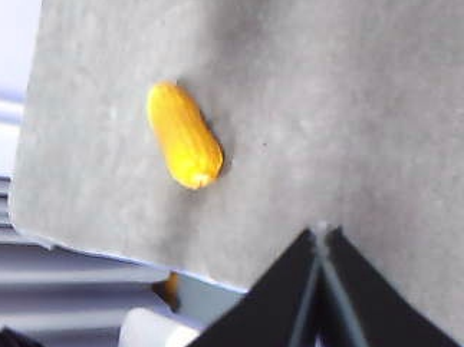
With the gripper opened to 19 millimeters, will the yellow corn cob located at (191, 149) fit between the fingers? No
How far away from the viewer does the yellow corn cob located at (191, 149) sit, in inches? 22.3 inches
